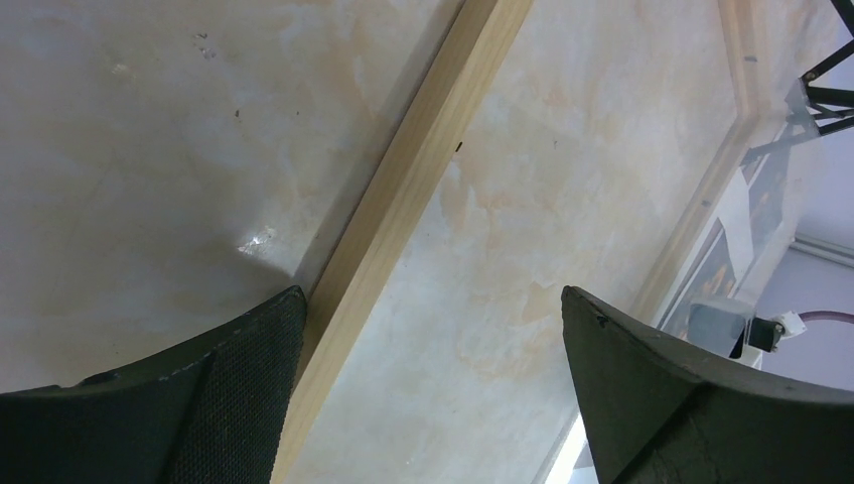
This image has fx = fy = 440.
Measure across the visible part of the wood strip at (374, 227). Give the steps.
Actual span ≈ 2.3 cm
Edge pixels: (353, 216), (406, 243)
Apparent span = √((406 − 353)² + (243 − 216)²) = 59 px
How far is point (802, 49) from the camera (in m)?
0.423
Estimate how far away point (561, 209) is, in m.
0.245
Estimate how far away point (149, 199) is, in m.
0.112
